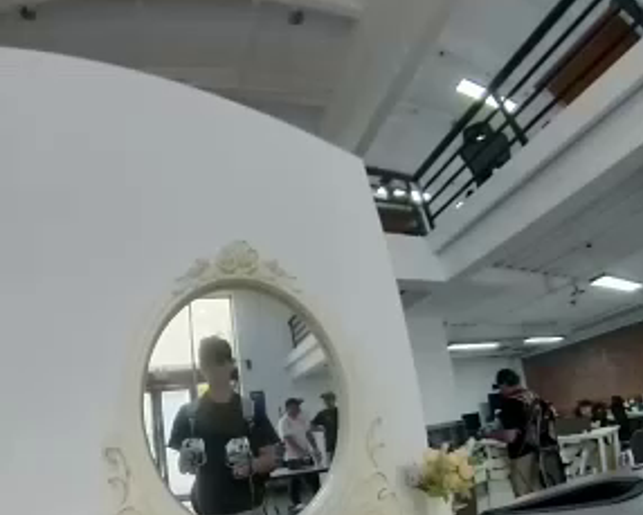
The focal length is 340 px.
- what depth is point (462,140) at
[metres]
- roughly 3.858 metres
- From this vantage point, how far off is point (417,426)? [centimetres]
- roughly 80.1 centimetres
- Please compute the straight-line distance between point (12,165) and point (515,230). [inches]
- roughly 122.1 inches
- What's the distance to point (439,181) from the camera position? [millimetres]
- roughly 4050 millimetres
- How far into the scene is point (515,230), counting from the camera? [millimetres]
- roughly 2724 millimetres
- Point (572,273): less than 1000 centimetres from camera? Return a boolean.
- true
